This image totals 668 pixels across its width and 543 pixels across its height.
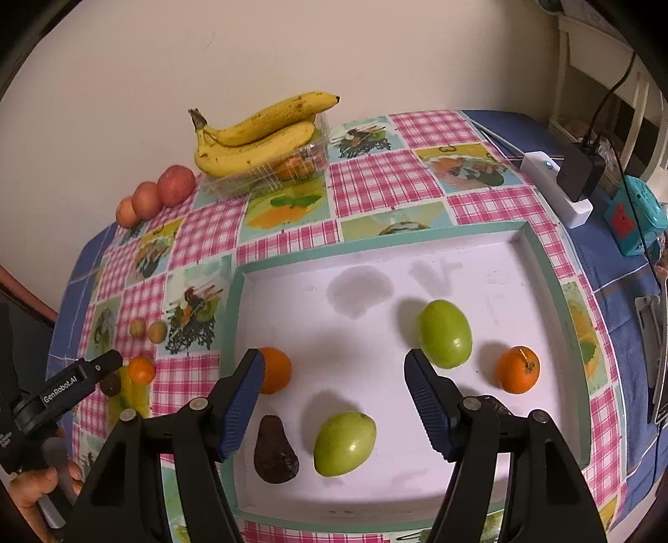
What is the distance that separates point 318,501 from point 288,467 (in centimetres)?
4.4

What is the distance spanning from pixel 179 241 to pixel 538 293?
0.454m

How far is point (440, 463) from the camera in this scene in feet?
0.474

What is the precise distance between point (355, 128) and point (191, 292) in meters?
0.356

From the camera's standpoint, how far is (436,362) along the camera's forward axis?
16.3cm

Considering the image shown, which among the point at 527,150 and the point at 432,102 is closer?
the point at 527,150

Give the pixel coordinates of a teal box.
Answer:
(630, 223)

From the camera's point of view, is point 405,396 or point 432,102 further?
point 432,102

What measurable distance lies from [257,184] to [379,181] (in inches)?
6.36

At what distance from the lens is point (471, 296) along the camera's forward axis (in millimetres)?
199

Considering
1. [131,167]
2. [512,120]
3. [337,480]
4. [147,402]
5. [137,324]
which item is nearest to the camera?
[337,480]

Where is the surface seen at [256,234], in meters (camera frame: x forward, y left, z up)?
(0.288, 0.089, 0.062)

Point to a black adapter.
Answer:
[568,184]

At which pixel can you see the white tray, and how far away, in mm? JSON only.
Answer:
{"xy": [439, 238], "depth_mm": 215}

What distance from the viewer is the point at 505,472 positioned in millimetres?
124

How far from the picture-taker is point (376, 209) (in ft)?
0.859

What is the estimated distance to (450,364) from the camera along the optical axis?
0.514 ft

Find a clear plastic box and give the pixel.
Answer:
(288, 167)

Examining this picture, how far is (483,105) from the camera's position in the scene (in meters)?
0.339

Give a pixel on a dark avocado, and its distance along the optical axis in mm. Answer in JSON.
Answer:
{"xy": [274, 451], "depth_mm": 155}

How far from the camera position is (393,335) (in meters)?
0.202

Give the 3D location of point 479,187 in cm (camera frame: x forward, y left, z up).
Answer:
(24.3, -16.8, 11.4)
